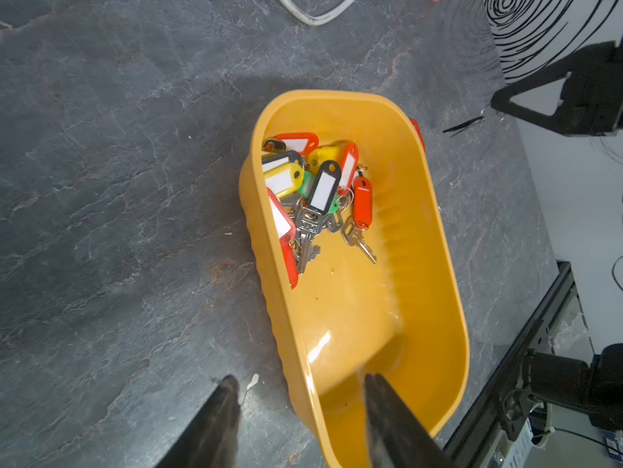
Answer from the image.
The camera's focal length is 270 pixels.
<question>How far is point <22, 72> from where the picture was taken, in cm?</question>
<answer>14.7</answer>
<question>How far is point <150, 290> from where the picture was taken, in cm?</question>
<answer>16.8</answer>
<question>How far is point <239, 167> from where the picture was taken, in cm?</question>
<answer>21.1</answer>
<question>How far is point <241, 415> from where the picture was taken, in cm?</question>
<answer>18.8</answer>
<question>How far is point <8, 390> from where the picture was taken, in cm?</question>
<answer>12.9</answer>
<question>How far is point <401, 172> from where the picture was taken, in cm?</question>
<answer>25.2</answer>
